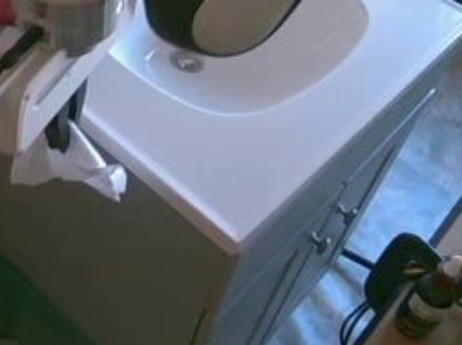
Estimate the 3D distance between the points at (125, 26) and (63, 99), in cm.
10.7
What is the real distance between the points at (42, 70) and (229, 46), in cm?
15.7
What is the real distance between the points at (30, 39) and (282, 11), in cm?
19.3
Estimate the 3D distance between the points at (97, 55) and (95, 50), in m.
0.01
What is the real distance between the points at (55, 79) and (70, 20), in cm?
6.5
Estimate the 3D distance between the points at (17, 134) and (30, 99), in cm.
3.2
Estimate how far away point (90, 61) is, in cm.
63.9
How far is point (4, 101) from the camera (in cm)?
54.9
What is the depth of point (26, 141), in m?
0.58
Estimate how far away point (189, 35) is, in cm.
46.2
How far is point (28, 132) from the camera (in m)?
0.58
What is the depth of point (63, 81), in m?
0.60
